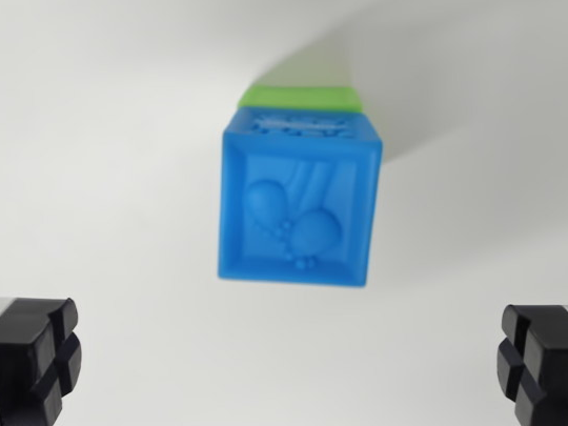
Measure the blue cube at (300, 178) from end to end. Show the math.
Actual size ≈ 6.8 cm
Endpoints: (294, 281), (304, 111)
Size in pixels = √((304 − 294)² + (281 − 111)²) = 170 px
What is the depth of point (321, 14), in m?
0.265
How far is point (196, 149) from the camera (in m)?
0.285
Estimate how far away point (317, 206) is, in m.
0.185
